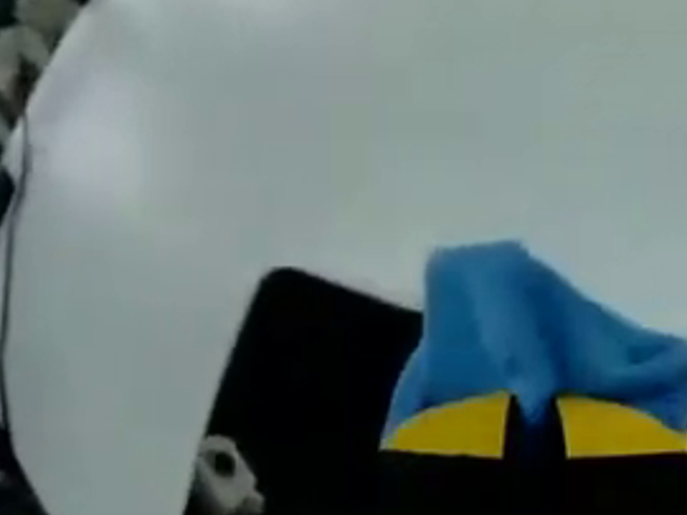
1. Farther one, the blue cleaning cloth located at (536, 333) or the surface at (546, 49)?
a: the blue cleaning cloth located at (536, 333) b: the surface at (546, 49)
b: the surface at (546, 49)
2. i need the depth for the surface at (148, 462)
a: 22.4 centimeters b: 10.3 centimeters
a: 22.4 centimeters
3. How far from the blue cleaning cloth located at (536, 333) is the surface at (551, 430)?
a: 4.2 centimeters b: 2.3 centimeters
b: 2.3 centimeters
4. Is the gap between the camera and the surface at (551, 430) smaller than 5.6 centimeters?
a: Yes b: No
b: No
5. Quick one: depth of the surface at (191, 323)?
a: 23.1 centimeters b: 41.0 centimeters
a: 23.1 centimeters
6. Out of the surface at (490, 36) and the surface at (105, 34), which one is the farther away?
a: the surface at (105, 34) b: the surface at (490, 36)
a: the surface at (105, 34)
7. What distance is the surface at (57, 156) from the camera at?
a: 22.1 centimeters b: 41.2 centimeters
b: 41.2 centimeters
